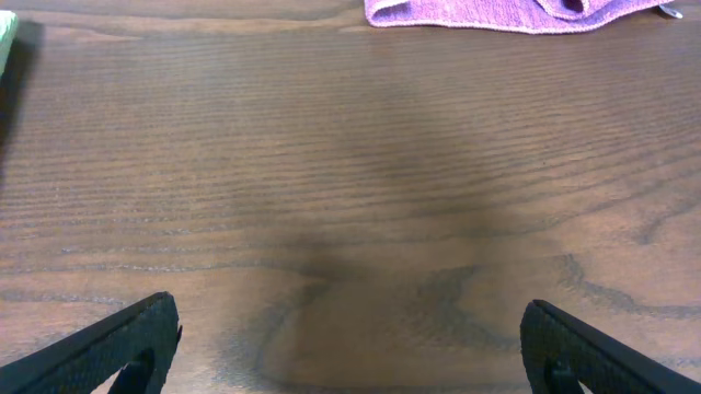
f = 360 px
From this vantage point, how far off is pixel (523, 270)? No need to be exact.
Depth: 19 centimeters.

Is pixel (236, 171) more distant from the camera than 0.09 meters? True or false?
true

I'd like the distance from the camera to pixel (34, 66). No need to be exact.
It's roughly 23 centimeters from the lens.

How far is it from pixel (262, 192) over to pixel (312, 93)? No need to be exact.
It comes to 8 centimeters.

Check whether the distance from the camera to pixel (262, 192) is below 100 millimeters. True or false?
false

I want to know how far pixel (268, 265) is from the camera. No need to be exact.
It's 18 centimeters away.

